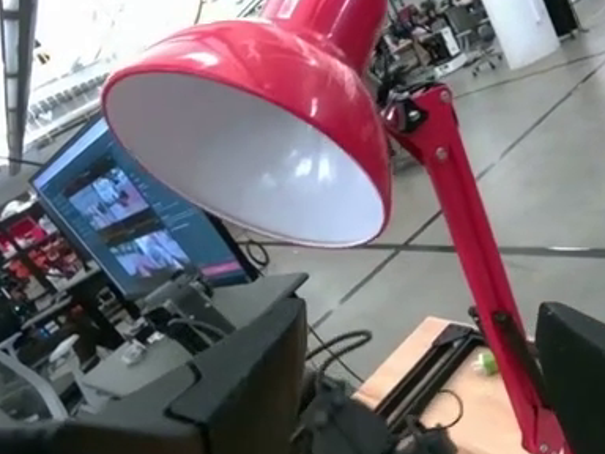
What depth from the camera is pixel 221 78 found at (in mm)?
170

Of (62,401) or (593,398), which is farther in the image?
(62,401)

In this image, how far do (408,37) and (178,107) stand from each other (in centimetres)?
628.4

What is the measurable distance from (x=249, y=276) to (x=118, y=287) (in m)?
0.681

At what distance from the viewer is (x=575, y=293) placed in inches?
91.67

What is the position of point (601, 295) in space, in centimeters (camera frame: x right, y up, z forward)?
(139.7, -32.2, 221.4)

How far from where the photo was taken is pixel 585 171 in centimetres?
335.7

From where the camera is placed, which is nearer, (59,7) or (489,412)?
(489,412)

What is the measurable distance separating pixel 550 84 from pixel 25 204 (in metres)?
5.387

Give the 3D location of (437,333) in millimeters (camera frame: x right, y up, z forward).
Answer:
(279, -220, 1024)

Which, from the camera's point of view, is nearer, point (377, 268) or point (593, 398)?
point (593, 398)

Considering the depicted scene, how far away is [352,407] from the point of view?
47.4 cm

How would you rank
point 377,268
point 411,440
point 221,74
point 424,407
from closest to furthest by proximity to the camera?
point 221,74 → point 411,440 → point 424,407 → point 377,268

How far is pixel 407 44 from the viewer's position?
19.617 feet

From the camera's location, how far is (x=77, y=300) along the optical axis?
12.118ft

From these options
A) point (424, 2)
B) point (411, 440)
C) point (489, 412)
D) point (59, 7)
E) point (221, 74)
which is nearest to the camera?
point (221, 74)

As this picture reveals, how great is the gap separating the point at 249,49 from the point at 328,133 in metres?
0.041

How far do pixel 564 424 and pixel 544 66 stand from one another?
6726 mm

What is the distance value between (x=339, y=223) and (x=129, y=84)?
0.102m

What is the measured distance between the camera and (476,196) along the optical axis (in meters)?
0.296

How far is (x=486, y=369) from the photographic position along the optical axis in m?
0.846

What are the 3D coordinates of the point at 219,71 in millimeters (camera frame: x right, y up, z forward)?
(-26, 50, 171)

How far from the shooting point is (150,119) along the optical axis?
223mm
